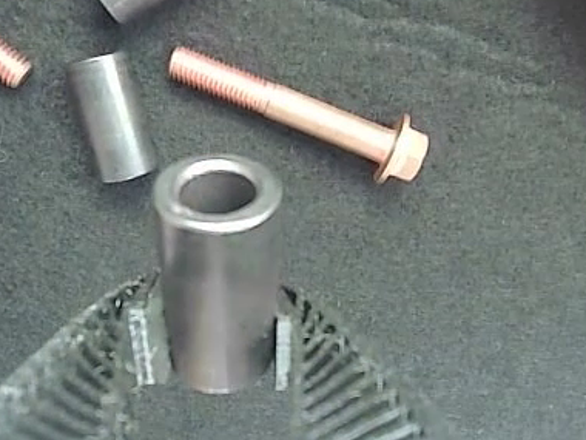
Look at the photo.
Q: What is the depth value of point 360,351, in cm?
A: Maybe 11.1 centimeters.
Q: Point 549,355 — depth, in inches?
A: Depth: 9.3 inches.
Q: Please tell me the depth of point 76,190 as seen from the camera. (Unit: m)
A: It's 0.211 meters away.
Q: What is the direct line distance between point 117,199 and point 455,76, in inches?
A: Roughly 4.3 inches in a straight line.
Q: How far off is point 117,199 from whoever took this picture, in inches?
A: Point 117,199 sits about 8.4 inches away.
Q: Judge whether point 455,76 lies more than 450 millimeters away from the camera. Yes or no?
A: no
